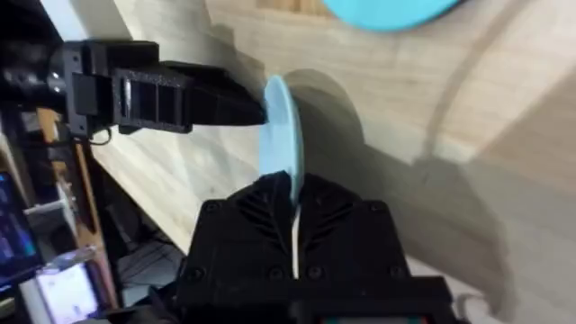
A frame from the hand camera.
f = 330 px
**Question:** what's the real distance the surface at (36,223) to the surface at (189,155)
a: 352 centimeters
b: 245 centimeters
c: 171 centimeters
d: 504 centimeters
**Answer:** b

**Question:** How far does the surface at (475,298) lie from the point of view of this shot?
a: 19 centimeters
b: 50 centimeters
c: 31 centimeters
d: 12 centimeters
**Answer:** a

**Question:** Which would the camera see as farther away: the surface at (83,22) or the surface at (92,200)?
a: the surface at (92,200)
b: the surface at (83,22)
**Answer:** a

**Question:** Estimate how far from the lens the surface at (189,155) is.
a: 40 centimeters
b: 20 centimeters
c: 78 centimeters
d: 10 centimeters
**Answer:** a

